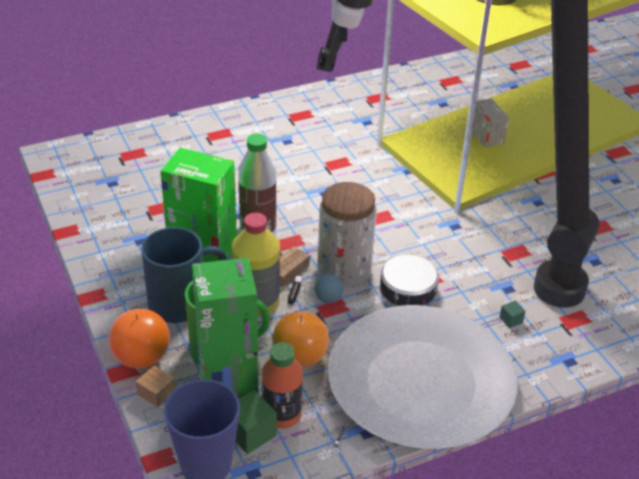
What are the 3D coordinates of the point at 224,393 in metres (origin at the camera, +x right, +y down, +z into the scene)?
(-0.115, 0.186, 1.224)

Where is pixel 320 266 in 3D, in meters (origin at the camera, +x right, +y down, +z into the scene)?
(0.002, 0.041, 1.507)

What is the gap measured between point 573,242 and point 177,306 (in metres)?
0.561

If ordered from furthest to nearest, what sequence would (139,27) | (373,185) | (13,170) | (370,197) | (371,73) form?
1. (139,27)
2. (13,170)
3. (371,73)
4. (373,185)
5. (370,197)

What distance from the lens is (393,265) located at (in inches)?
59.04

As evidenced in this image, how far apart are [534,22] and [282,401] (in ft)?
2.250

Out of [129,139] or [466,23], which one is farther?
[129,139]

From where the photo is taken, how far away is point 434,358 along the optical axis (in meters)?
1.404

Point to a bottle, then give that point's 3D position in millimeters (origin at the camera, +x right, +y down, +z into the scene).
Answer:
[283, 384], at (-45, 179, 1256)

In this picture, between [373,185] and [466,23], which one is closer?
[466,23]

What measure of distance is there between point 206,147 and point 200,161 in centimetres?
30.6

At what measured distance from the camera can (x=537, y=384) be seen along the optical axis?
1379 mm

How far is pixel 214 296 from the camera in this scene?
1.193 meters

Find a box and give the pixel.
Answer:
(489, 123)

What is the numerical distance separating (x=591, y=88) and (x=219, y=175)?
2.740 feet

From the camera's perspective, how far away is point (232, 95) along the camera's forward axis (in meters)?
3.029

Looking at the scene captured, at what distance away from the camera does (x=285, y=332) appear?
135.2 cm

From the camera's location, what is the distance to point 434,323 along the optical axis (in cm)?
144.1

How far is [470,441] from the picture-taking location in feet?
4.185
